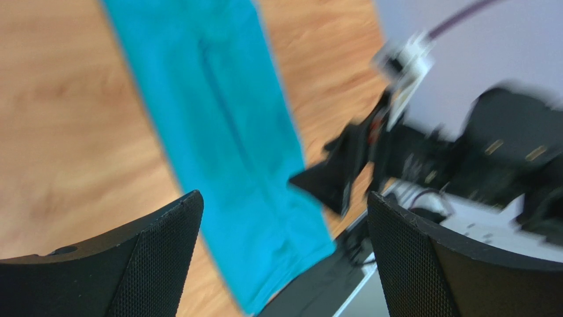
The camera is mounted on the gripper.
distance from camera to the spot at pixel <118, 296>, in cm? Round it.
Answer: approximately 7 centimeters
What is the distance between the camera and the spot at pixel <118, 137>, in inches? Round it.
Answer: approximately 13 inches
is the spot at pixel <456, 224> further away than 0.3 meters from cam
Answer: yes
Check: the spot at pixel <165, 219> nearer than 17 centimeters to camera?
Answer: yes
